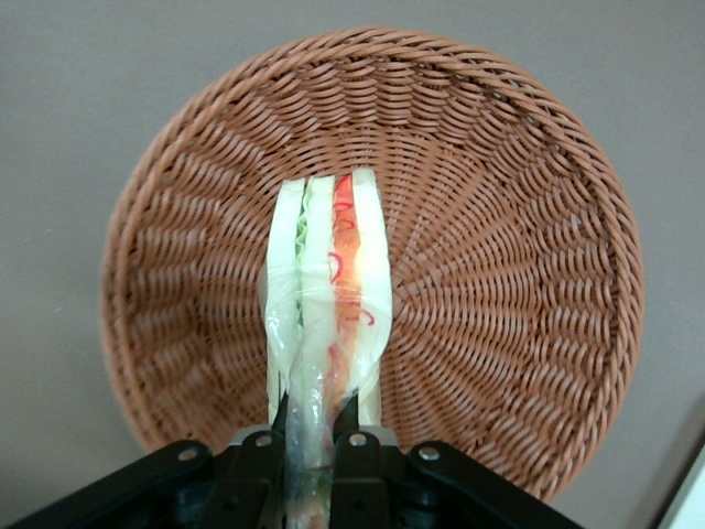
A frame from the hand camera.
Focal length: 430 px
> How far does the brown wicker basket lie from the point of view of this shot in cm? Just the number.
27.1
